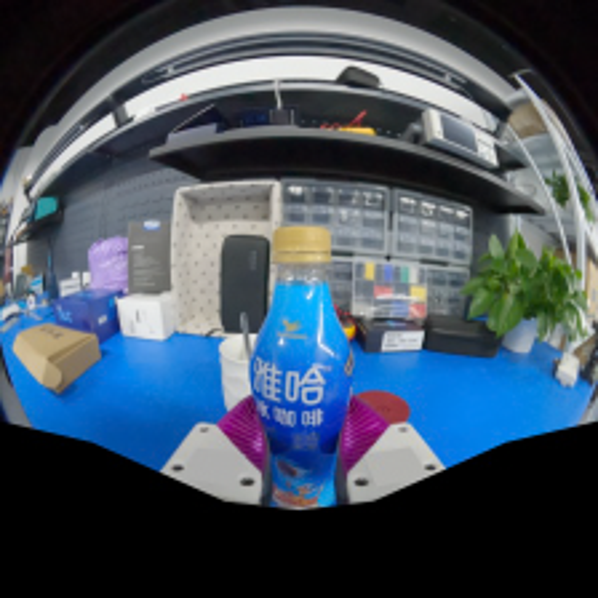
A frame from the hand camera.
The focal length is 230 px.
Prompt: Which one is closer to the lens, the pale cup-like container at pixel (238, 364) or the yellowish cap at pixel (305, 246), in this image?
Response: yellowish cap

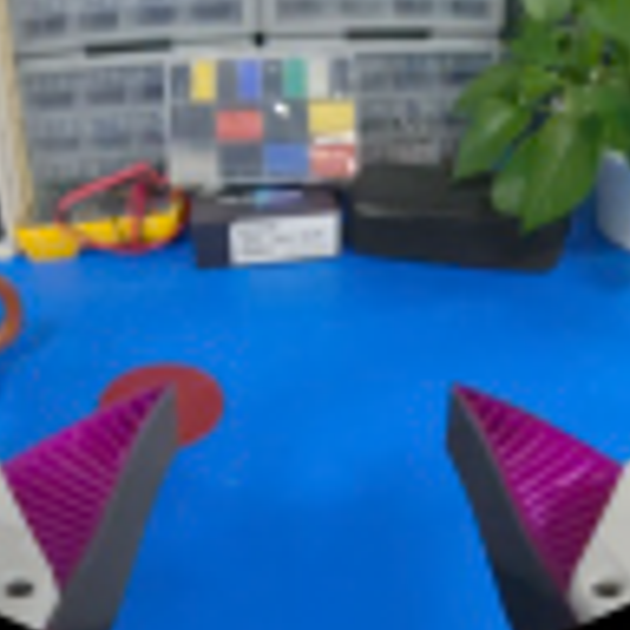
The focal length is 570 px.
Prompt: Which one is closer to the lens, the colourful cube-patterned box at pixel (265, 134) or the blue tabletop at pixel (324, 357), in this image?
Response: blue tabletop

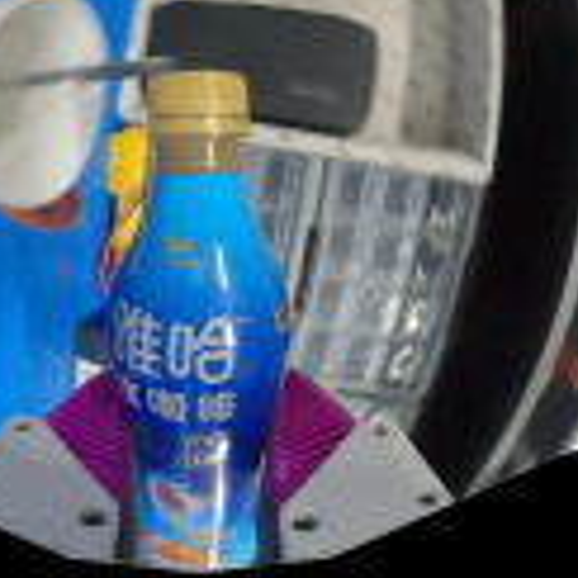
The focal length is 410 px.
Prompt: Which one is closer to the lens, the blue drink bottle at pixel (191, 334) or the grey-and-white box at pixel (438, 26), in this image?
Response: blue drink bottle

